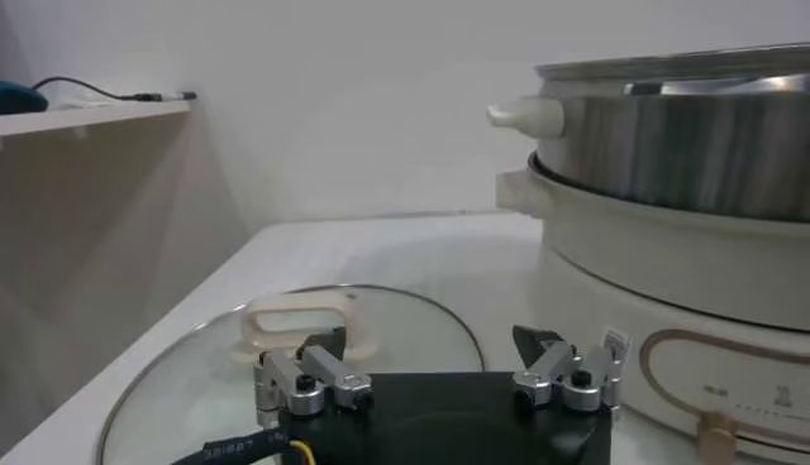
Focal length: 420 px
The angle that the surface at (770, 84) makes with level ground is 84°.
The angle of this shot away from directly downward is 69°.
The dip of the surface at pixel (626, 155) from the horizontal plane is 87°.
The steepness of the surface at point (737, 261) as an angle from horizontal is 86°.
